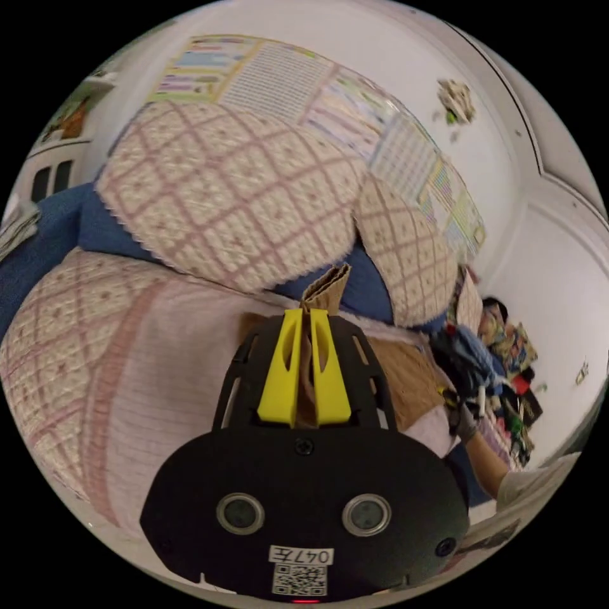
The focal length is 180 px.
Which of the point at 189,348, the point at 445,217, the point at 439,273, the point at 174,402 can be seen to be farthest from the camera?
the point at 445,217

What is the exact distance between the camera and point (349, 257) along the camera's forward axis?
1083 millimetres

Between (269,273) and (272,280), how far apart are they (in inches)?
1.37

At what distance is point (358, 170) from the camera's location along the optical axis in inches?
34.05

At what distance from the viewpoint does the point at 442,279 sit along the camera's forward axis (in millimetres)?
1387

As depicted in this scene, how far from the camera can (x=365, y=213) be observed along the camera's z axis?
97.3 cm

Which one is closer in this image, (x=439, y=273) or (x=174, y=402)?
(x=174, y=402)

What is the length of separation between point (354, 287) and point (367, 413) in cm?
112.9

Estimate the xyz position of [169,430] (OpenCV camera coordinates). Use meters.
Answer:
(-0.321, 0.282, 0.286)

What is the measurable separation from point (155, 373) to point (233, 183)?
778mm

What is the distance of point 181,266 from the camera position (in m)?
0.676

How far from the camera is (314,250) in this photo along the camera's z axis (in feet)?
2.893

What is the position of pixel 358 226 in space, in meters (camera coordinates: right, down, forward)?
(0.318, -0.509, 0.998)

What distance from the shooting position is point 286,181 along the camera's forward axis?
0.713 metres

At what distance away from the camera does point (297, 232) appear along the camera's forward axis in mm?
813

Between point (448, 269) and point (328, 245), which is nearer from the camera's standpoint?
point (328, 245)

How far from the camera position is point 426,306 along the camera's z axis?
1364 mm

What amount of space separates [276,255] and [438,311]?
63.23 inches

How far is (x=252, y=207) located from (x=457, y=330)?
147.7 cm

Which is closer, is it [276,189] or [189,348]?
[189,348]

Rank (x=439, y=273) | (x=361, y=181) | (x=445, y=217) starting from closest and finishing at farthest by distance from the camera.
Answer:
(x=361, y=181) < (x=439, y=273) < (x=445, y=217)

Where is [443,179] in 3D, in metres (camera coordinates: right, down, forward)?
(1.528, -1.451, 1.303)

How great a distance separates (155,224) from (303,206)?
0.688 metres
